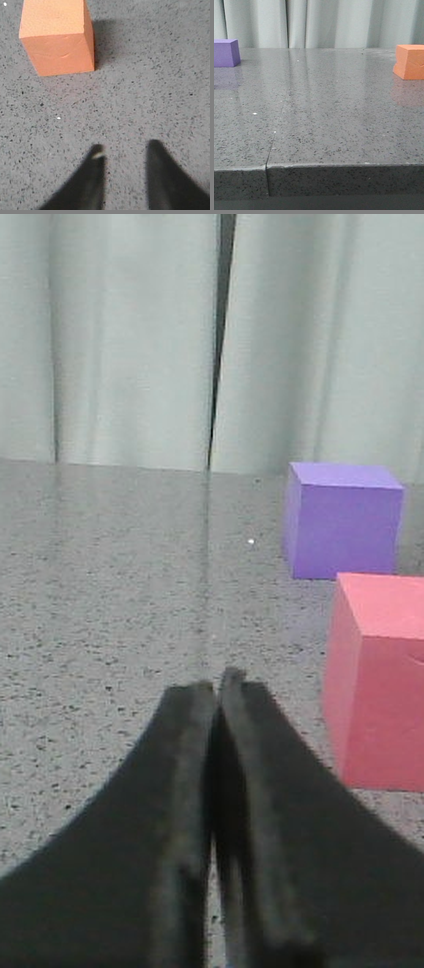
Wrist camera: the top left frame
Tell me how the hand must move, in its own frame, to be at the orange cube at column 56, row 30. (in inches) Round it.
Left: 3 inches, up: 0 inches, forward: 8 inches
